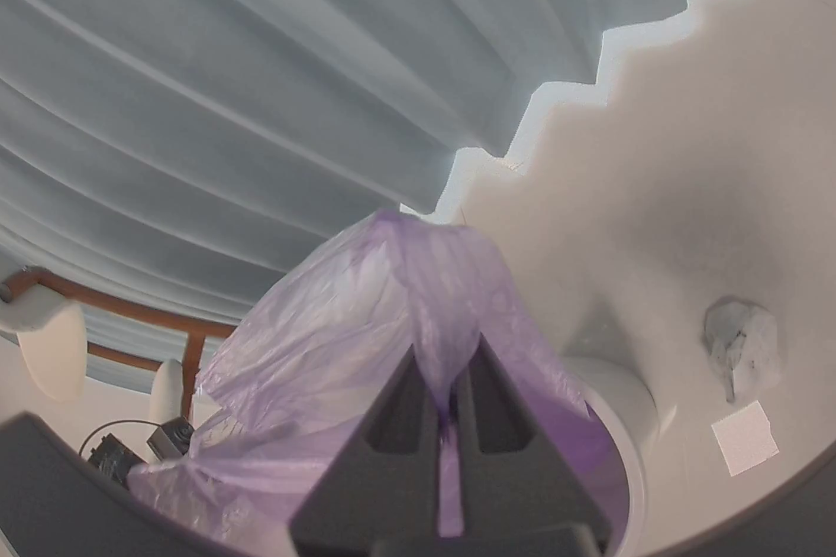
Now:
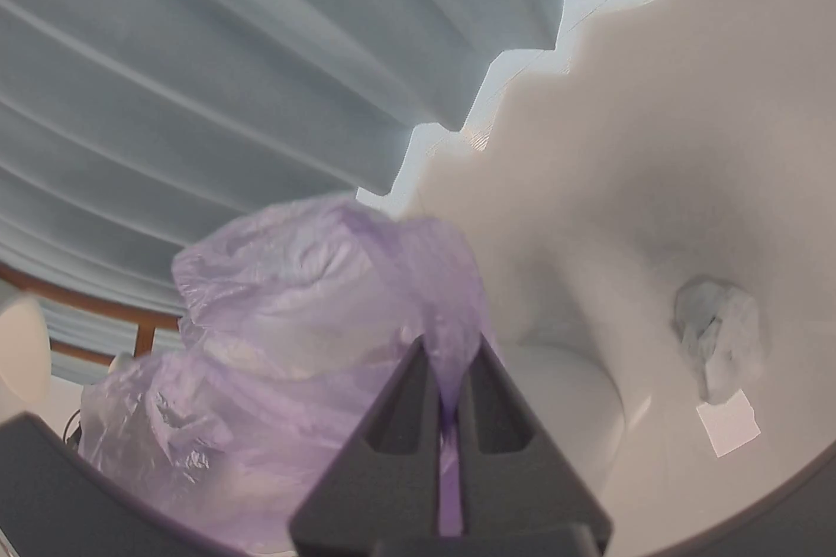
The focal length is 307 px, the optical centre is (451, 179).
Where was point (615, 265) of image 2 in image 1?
[651, 286]
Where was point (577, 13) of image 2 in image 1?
[616, 48]
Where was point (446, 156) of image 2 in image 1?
[489, 180]
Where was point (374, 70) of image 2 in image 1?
[427, 98]
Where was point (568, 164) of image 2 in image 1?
[609, 192]
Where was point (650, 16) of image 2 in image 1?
[683, 53]
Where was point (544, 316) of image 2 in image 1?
[585, 331]
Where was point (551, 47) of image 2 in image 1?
[591, 80]
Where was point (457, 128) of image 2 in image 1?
[501, 154]
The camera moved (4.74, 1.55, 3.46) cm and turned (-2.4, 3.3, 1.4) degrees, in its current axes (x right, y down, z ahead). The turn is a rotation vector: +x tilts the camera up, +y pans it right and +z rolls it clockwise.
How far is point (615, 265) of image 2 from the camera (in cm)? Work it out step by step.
In image 1: (651, 286)
Lens distortion: too large to triangulate
Estimated depth ≈ 30.8 cm
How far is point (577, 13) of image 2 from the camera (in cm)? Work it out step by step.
In image 1: (616, 48)
Lens distortion: too large to triangulate
Estimated depth ≈ 45.4 cm
